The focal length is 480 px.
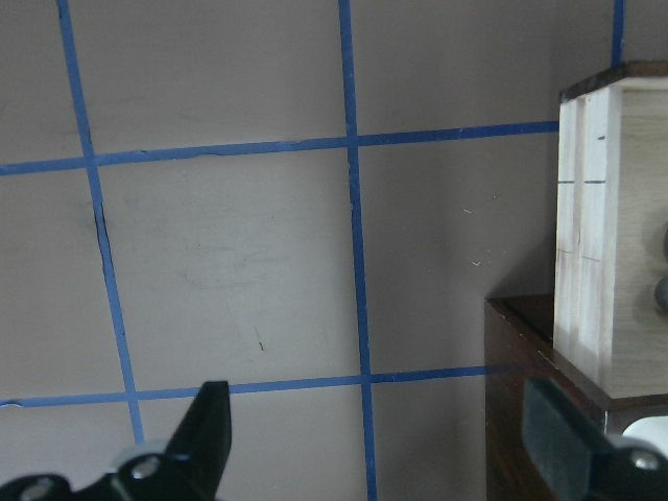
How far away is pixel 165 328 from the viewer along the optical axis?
1.564 ft

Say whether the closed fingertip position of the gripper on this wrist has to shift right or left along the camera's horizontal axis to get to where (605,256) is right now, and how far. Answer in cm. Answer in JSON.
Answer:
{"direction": "right", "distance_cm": 16.2}

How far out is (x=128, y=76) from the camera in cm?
43.7

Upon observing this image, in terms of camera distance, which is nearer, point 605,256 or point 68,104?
point 605,256

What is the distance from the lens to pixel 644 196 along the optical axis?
332 millimetres

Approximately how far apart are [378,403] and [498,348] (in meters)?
0.134

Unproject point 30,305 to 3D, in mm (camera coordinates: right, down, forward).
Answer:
(-301, 55, 471)

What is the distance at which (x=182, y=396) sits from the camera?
0.491 meters

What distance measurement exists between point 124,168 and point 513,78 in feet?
1.200

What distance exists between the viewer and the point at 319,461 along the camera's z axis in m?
0.505

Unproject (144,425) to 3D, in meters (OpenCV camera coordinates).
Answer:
(-0.199, 0.181, 0.495)

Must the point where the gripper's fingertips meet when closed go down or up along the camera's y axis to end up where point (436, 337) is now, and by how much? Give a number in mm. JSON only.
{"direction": "down", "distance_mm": 30}

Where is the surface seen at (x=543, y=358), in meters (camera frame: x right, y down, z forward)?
(0.156, 0.084, 0.369)

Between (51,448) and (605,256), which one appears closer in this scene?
(605,256)

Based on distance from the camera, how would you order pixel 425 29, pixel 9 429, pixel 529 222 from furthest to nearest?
pixel 9 429, pixel 529 222, pixel 425 29

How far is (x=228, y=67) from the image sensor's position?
0.437m

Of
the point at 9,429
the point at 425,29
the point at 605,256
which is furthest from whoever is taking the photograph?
the point at 9,429

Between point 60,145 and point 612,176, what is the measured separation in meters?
0.455

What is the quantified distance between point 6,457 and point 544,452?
570 millimetres

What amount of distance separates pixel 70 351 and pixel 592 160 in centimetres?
49.1

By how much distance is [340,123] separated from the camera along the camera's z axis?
1.462 feet

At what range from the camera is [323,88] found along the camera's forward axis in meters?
0.440

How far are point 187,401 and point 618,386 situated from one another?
1.272ft

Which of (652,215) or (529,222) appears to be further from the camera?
(529,222)

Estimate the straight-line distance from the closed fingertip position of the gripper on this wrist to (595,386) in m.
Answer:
0.228

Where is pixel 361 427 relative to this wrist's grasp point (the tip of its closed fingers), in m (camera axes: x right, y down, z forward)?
(0.012, 0.126, 0.339)

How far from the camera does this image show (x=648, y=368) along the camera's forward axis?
34.1 centimetres
